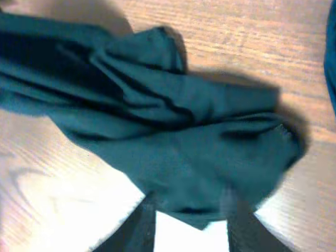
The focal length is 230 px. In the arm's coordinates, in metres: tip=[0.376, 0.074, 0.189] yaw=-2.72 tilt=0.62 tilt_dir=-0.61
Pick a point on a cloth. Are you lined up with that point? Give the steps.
Cloth: pixel (178, 124)
Where the gripper would land if it went straight down: (245, 167)
Gap right in the image ≈ -0.087 m
Gap up in the image ≈ 0.052 m
Image right, in the arm's axes = (cos(yaw), sin(yaw)) = (cos(-2.72), sin(-2.72)) = (-0.912, -0.409)
Image up, in the arm's axes = (-sin(yaw), cos(yaw)) = (0.409, -0.912)
Move = gap right * image right + gap up * image up = -0.087 * (-0.912, -0.409) + 0.052 * (0.409, -0.912) = (0.101, -0.012) m
Target = tip + move = (0.376, 0.074) + (0.101, -0.012) = (0.477, 0.062) m
Distance to move = sqrt(0.101^2 + (-0.012)^2) = 0.102 m
Lined up (within 0.02 m)? 0.102 >= 0.02, so no
